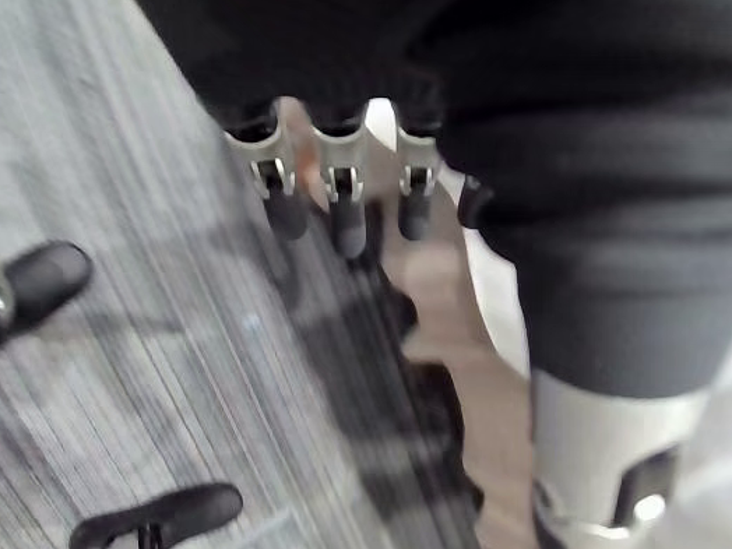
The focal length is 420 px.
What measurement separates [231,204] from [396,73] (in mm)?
551

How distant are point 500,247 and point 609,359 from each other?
23 mm

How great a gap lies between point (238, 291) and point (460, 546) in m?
0.619

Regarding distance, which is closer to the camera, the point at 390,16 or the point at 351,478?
the point at 390,16

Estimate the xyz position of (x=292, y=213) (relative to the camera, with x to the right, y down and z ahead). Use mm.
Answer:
(-27, -23, 164)

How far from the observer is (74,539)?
1.570 ft

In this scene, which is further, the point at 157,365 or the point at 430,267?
the point at 157,365

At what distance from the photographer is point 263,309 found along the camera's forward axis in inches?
23.63

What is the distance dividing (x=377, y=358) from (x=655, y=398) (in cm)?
62.9

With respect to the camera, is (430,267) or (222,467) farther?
(222,467)

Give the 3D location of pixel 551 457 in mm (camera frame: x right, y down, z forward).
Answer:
(33, 33, 72)

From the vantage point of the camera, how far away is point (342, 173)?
0.499 feet

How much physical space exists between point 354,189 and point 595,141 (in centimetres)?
11.5

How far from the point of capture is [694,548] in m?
0.244

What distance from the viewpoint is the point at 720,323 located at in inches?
2.13

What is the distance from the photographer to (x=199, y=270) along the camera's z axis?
564 mm

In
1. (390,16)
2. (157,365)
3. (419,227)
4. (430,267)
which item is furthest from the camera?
(157,365)

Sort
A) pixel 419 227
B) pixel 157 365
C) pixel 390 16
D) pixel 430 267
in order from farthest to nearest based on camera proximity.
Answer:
pixel 157 365 → pixel 430 267 → pixel 419 227 → pixel 390 16

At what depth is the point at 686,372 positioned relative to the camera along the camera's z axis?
0.187 ft

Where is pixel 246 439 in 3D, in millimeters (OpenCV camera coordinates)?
(-165, 229, 579)

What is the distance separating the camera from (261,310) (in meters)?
0.599

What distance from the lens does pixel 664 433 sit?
60 mm

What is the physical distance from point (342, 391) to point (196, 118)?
0.427m
